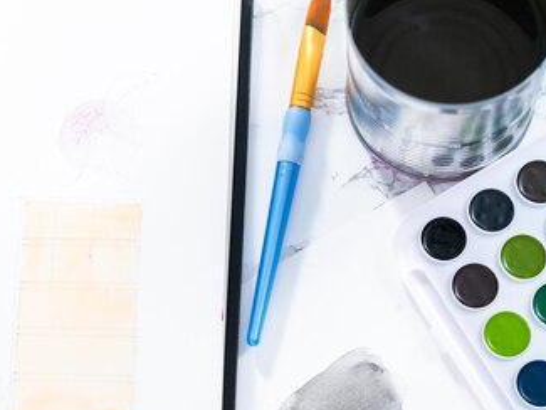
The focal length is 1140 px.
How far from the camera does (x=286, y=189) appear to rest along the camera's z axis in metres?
0.71

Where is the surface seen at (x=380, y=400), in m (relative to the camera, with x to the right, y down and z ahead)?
(0.07, 0.12, 0.70)

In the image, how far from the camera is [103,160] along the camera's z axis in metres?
0.71

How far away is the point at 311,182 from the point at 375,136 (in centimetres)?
6

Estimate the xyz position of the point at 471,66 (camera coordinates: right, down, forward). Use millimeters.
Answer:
(109, -76, 632)

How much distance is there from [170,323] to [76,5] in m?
0.21

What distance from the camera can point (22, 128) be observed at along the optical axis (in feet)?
2.33

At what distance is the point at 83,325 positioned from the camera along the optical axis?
2.27ft

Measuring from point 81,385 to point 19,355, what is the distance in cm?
4

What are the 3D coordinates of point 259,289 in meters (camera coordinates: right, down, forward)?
(-0.01, 0.05, 0.70)

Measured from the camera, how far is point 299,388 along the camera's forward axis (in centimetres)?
70

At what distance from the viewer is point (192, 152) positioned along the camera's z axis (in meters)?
0.70

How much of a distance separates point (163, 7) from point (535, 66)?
24 centimetres

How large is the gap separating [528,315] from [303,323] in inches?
5.4

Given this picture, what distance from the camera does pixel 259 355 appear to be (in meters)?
0.71

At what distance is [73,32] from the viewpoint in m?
0.72

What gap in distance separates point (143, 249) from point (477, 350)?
211 millimetres

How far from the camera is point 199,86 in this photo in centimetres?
71
